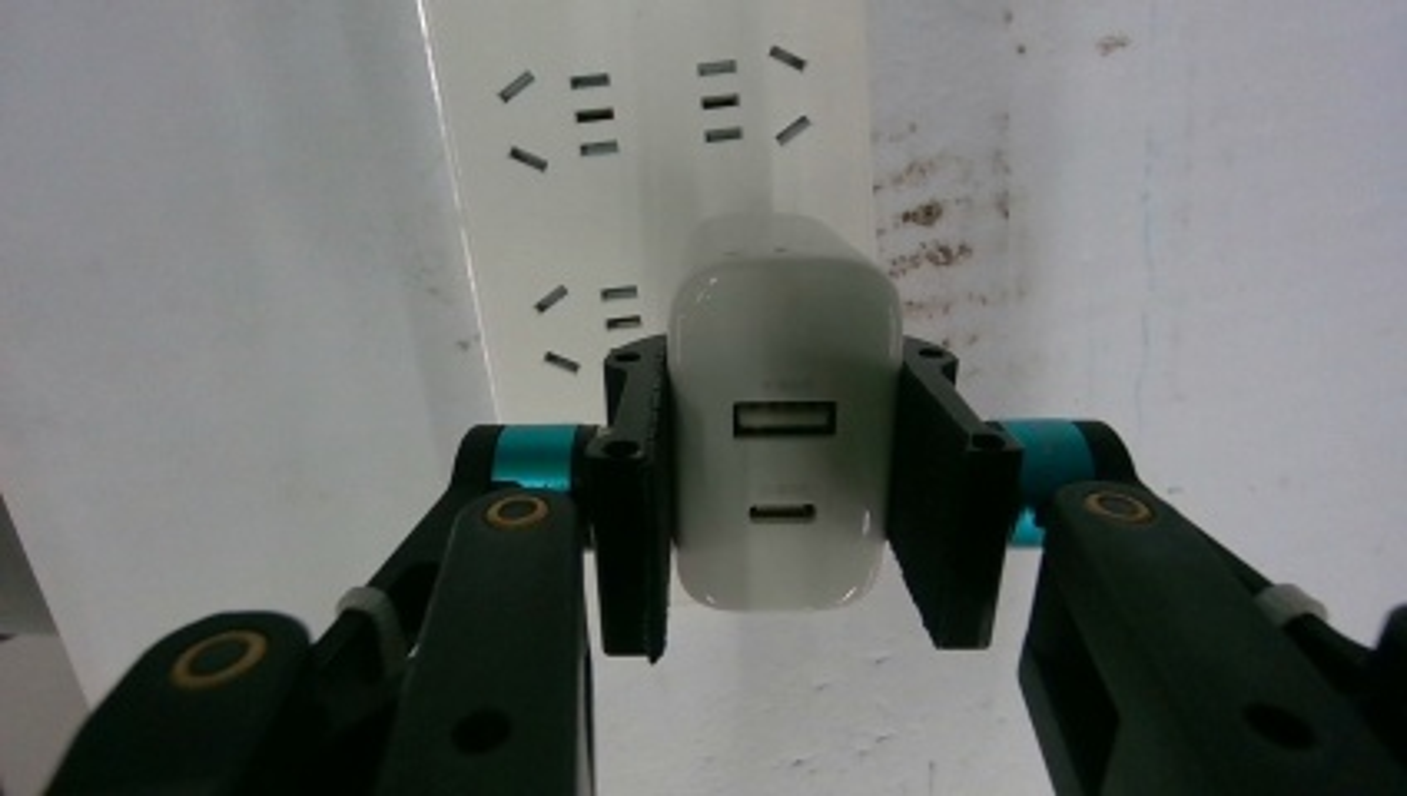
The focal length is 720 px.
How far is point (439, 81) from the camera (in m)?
0.139
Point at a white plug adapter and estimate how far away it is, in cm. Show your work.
Location: (784, 320)
Endpoints: (675, 411), (890, 411)
Size in pixels = 890 - 675 = 215 px
Physical size ~ 3.0 cm
Distance from the camera = focal length * physical size / size in pixels = 720 * 3.0 / 215 = 10.0 cm
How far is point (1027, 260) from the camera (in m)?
0.189
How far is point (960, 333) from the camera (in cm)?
19.2
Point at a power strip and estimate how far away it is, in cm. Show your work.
Location: (648, 117)
Endpoints: (463, 212), (870, 197)
Size in pixels = sqrt((870 - 463)**2 + (212 - 197)**2) = 407 px
Physical size ~ 8.5 cm
Distance from the camera = focal length * physical size / size in pixels = 720 * 8.5 / 407 = 15.0 cm
